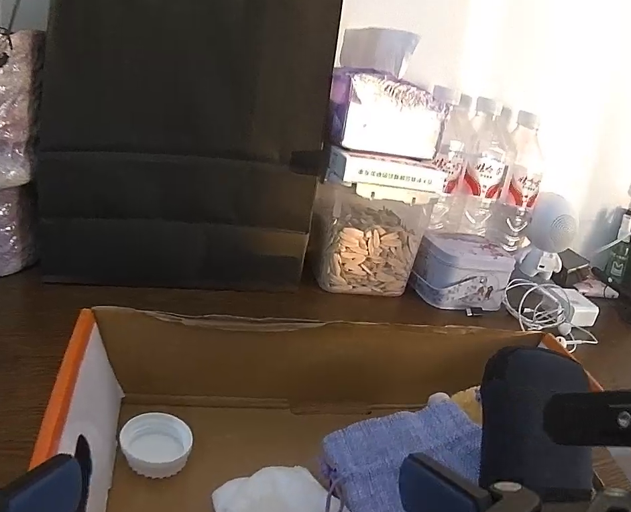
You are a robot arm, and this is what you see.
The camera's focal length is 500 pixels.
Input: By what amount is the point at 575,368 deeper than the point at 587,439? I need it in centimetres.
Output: Approx. 9.4cm.
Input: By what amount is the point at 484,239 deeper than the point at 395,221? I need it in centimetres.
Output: Approx. 8.9cm.
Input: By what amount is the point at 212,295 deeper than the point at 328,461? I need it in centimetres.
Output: Approx. 24.4cm.
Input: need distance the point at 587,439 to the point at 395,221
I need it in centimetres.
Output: Approx. 37.5cm.
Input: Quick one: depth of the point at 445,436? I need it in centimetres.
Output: Approx. 23.7cm.
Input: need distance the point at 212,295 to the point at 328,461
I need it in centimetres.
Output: Approx. 27.2cm.
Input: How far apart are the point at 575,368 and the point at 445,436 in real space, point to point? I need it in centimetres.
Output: Approx. 7.7cm.
